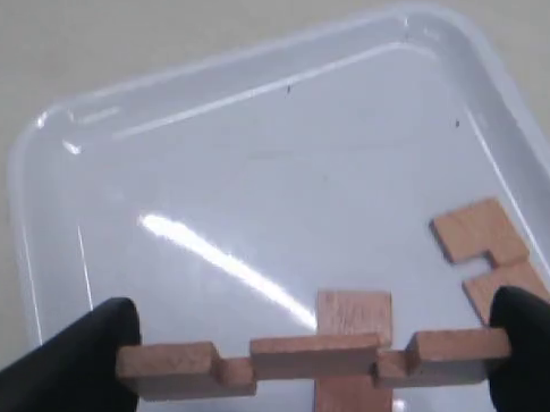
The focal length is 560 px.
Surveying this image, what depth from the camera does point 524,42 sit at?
0.23 metres

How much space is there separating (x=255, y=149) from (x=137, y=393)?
0.12 m

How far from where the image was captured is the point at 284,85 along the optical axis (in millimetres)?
234

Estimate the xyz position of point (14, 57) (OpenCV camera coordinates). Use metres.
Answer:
(-0.115, -0.065, 0.252)

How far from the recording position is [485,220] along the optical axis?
199mm

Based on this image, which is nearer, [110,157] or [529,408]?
[529,408]

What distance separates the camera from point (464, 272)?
19.7 cm

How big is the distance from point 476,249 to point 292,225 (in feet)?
0.22

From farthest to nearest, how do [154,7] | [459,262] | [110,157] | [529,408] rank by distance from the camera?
[154,7], [110,157], [459,262], [529,408]

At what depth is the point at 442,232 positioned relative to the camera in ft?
0.65

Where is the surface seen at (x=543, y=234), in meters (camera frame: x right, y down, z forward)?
(0.097, 0.010, 0.200)

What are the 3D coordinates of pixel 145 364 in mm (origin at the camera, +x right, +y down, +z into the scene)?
(-24, 30, 107)

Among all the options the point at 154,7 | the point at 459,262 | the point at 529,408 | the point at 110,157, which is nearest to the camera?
the point at 529,408

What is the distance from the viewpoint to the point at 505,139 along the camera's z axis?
0.702ft

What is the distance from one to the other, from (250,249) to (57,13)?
14.7cm

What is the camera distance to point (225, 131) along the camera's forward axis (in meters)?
0.23

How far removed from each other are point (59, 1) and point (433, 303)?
0.21 meters

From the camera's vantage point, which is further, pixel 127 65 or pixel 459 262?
pixel 127 65

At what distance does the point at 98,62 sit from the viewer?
9.72 inches

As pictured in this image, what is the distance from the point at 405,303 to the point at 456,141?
0.226 feet

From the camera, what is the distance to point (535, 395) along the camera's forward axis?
0.10m
